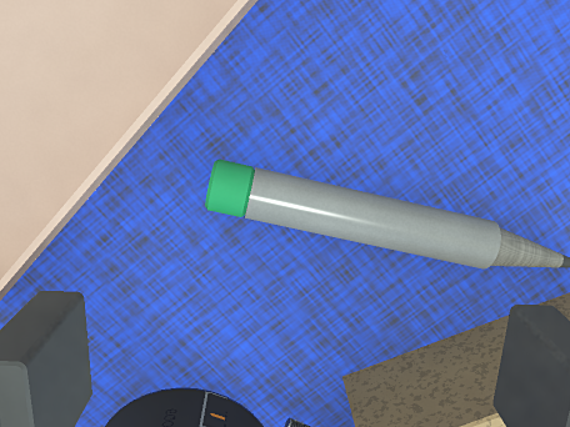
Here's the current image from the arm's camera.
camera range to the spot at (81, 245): 6.6 in.
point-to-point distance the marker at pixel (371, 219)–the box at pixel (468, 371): 2.3 in.
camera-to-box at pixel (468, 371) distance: 6.3 in.
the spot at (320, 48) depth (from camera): 6.0 in.
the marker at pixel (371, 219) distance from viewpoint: 6.0 in.
